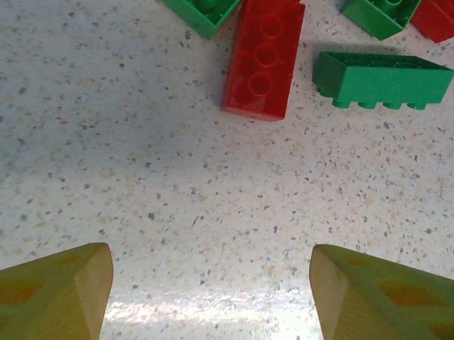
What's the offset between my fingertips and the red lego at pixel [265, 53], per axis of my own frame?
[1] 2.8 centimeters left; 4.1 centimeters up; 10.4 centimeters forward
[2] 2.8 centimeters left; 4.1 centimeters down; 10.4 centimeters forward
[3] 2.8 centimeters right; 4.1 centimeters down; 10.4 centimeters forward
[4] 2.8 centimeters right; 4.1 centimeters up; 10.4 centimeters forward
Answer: [4]
